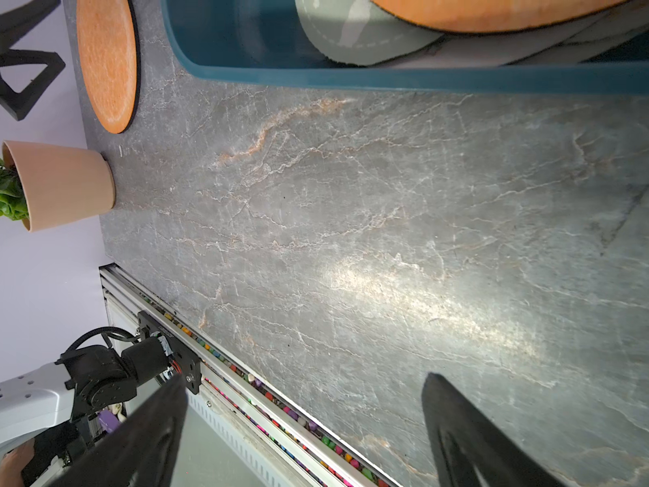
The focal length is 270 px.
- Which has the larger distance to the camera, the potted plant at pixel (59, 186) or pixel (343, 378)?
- the potted plant at pixel (59, 186)
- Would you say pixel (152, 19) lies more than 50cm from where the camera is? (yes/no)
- no
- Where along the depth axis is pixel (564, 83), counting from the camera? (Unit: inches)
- 3.5in
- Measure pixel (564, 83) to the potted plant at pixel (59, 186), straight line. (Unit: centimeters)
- 56.7cm
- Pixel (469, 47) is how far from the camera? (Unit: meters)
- 0.136m
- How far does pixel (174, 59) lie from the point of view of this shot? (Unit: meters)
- 0.286m
